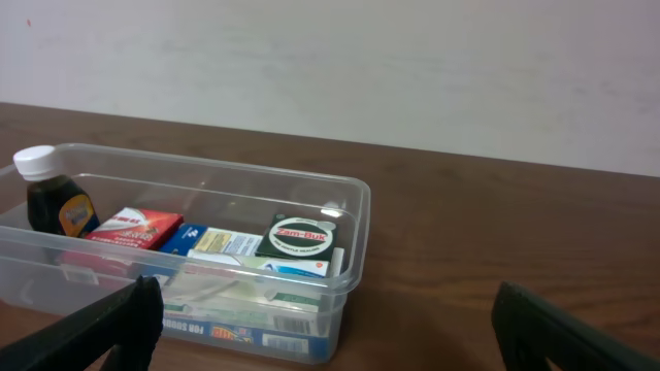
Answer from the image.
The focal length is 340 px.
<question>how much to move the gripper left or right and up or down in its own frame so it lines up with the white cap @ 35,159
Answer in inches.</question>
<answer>left: 9.9, then down: 1.1</answer>
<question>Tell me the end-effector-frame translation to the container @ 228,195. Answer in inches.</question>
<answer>left: 4.0, then down: 3.2, then forward: 9.2</answer>
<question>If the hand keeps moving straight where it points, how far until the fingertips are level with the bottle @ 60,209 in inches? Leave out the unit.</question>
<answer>7.6</answer>
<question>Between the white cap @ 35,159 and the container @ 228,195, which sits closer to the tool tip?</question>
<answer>container</answer>
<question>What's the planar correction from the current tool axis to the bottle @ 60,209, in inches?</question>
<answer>left: 9.7, then down: 3.0</answer>
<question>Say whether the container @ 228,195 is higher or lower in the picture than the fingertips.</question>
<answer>higher</answer>
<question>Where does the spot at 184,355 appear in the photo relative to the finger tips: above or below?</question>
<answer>below</answer>
